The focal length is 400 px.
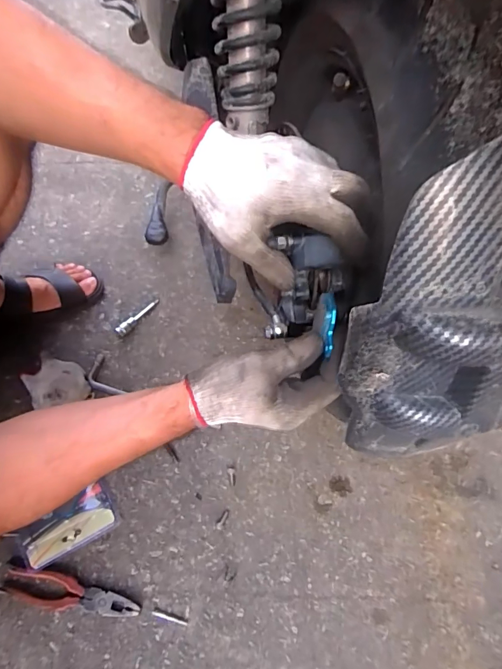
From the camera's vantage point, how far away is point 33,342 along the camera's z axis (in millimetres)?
694

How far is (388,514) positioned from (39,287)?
0.67m

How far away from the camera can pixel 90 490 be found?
0.57 m

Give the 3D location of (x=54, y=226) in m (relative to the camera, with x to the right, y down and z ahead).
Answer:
(-0.408, -0.219, 0.824)

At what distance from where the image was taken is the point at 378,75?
289 millimetres

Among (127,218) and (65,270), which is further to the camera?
(127,218)

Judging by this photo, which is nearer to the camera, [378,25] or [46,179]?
[378,25]

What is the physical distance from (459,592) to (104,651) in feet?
1.62

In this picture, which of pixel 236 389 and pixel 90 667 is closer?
pixel 236 389

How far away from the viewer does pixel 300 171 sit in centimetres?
31.0

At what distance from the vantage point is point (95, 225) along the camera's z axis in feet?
2.73

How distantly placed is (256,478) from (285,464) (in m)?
0.05

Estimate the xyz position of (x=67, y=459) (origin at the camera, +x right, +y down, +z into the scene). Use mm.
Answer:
(-154, 105, 317)

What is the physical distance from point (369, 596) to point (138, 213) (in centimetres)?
79.5

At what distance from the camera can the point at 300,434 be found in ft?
2.10

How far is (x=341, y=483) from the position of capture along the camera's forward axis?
616mm

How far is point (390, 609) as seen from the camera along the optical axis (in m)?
0.54

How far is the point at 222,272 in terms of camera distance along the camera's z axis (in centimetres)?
42.8

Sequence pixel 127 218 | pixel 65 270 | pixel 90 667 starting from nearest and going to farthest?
pixel 90 667, pixel 65 270, pixel 127 218

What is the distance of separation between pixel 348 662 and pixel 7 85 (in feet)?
2.31

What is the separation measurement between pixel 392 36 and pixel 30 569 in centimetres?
68.3

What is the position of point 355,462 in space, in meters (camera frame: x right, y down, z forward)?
(0.161, 0.203, 0.634)

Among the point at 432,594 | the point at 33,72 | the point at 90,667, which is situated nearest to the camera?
the point at 33,72
